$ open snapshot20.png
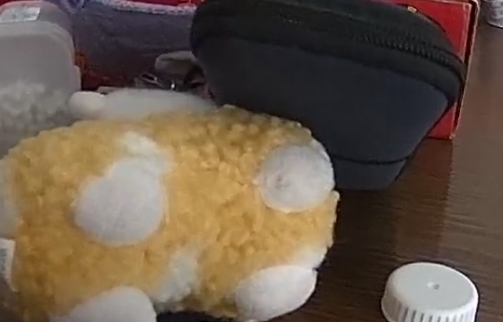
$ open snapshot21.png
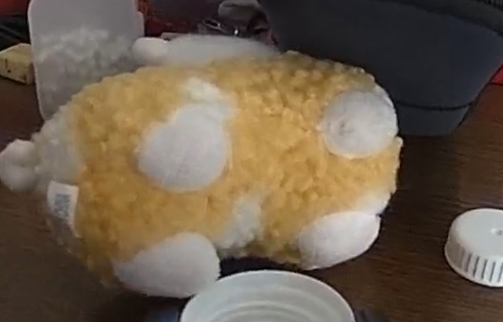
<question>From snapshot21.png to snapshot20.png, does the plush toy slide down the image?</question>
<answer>yes</answer>
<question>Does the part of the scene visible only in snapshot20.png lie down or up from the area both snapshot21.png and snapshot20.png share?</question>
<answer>up</answer>
